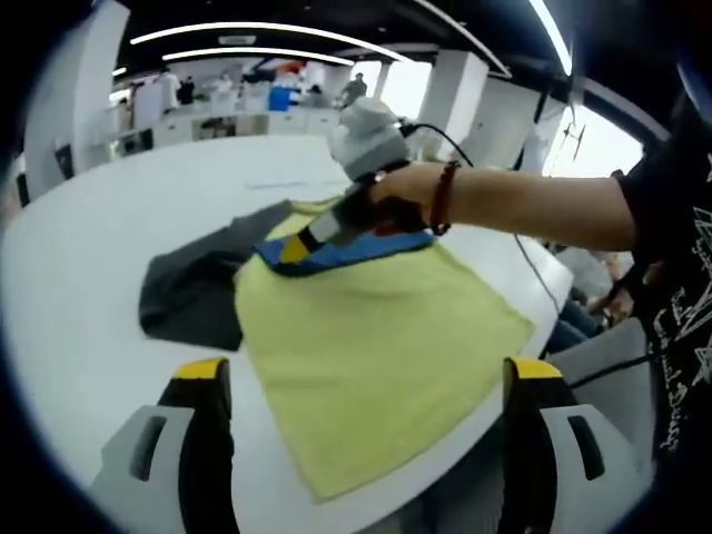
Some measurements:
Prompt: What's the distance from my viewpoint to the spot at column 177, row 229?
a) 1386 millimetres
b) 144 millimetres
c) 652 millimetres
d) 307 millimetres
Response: d) 307 millimetres

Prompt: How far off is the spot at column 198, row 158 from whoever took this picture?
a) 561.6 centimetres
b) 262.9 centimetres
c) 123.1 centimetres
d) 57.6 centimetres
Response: d) 57.6 centimetres

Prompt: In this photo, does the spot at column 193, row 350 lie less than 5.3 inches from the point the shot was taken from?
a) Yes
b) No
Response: b) No

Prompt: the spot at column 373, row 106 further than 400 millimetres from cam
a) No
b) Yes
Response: a) No

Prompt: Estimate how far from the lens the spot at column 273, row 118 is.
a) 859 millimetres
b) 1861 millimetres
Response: b) 1861 millimetres

